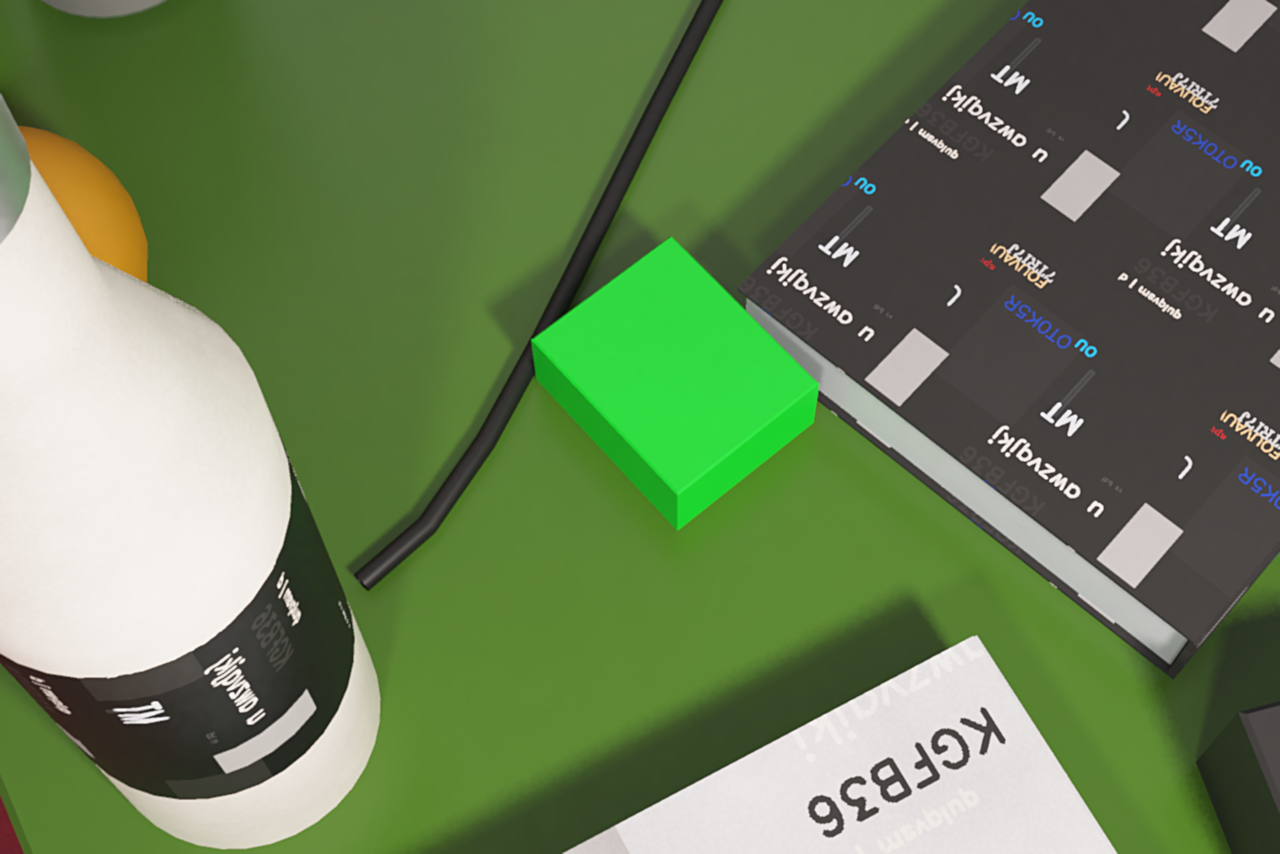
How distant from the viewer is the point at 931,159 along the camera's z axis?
0.470 metres

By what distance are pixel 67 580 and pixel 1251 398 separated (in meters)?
0.267

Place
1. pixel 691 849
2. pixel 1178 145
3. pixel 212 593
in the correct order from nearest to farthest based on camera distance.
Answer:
pixel 212 593
pixel 691 849
pixel 1178 145

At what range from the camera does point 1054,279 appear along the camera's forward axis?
1.495ft

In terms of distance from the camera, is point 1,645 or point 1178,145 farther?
point 1178,145

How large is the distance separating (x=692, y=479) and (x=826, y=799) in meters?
0.077

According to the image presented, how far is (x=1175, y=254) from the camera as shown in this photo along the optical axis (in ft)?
1.503

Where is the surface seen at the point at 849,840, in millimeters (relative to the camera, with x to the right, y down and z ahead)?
(42, 83, 399)

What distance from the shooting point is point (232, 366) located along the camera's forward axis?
311 mm

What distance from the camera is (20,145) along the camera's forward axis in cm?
24.1

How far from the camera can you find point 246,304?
482mm

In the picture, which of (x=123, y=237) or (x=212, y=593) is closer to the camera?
(x=212, y=593)

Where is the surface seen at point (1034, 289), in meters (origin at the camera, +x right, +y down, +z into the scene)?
(0.090, -0.031, 0.455)

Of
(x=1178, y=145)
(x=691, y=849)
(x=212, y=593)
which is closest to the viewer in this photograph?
(x=212, y=593)

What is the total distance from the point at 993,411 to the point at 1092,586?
44 mm

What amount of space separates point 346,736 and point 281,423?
0.296 feet

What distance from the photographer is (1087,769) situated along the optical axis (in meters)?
0.430

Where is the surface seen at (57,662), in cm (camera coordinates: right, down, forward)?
(-9.2, 3.7, 31.5)

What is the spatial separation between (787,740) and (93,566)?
0.166 m

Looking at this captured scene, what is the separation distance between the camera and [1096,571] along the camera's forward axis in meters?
0.432

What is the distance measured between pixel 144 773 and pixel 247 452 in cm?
9.5

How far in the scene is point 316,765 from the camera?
40.2 centimetres

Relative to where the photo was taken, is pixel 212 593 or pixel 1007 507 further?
pixel 1007 507
